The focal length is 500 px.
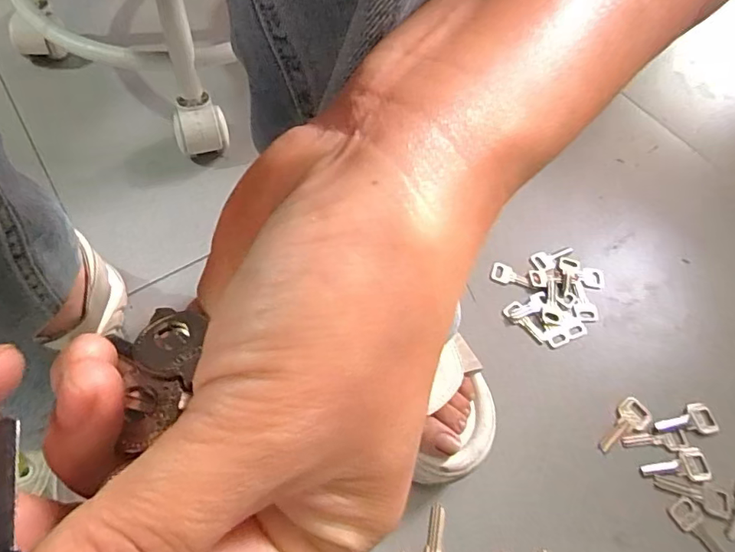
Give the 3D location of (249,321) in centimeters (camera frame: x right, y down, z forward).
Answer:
(-1.9, 0.7, 7.9)

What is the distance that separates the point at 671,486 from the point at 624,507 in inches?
1.68

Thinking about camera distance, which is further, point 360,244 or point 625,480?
point 625,480

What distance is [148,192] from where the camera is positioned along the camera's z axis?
0.468 m

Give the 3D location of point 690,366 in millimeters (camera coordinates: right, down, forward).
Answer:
(270, 76, 444)

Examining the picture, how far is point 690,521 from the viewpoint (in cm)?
37.9

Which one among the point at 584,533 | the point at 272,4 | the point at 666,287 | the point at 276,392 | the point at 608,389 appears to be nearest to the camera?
the point at 276,392

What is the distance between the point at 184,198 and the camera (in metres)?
0.470

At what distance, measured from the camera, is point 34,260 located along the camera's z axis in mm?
255

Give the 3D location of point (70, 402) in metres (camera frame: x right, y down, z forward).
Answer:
(-0.055, 0.023, 0.088)

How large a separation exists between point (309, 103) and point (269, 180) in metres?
0.124

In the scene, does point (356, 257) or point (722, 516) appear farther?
point (722, 516)

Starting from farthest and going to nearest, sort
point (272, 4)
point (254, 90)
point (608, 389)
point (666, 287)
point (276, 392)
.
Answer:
point (666, 287)
point (608, 389)
point (254, 90)
point (272, 4)
point (276, 392)

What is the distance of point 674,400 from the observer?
0.426m

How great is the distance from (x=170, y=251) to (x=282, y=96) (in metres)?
0.275

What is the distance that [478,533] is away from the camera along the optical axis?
361mm

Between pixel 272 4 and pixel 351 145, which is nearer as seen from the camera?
pixel 351 145

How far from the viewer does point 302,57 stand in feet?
0.630

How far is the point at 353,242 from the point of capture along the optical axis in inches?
3.21

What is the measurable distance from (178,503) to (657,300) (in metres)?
0.500

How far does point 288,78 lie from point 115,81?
438mm

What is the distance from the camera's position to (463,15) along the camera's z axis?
0.374ft

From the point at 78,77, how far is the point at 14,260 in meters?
0.377
